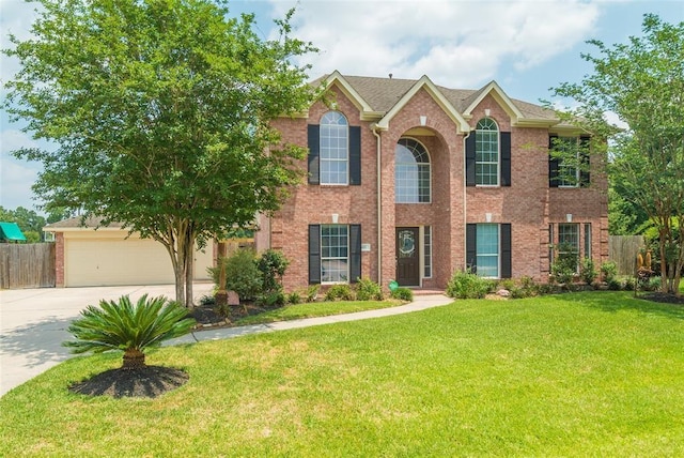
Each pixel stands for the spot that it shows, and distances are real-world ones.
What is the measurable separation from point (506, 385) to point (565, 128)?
13.9 meters

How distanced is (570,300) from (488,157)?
239 inches

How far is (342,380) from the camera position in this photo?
639 cm

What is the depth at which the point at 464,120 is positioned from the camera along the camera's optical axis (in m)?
15.7

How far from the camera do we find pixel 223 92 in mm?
9930

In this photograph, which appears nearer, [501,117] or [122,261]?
[501,117]

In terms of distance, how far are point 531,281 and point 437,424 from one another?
12686mm

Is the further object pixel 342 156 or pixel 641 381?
pixel 342 156

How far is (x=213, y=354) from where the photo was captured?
308 inches

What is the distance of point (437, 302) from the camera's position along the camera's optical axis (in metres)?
13.7

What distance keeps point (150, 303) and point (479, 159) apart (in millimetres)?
13109

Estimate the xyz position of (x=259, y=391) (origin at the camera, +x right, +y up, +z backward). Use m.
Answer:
(-1.17, -2.28, -6.01)

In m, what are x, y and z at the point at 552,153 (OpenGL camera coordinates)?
(7.44, 2.67, -15.11)

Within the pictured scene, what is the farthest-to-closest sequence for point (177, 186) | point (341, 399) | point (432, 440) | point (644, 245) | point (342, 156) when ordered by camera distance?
point (644, 245) > point (342, 156) > point (177, 186) > point (341, 399) > point (432, 440)

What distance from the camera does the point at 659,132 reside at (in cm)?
1254

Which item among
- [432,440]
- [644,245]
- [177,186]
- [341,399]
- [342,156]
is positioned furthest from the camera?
[644,245]

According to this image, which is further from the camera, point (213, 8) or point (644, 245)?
point (644, 245)

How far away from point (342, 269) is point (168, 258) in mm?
11040

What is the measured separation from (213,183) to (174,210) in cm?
134

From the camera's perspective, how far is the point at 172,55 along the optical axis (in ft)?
32.0

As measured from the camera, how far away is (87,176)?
30.6 feet

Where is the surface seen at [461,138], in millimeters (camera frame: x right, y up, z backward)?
(4400, 3334, -15750)

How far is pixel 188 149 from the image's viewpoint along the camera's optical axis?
970 centimetres
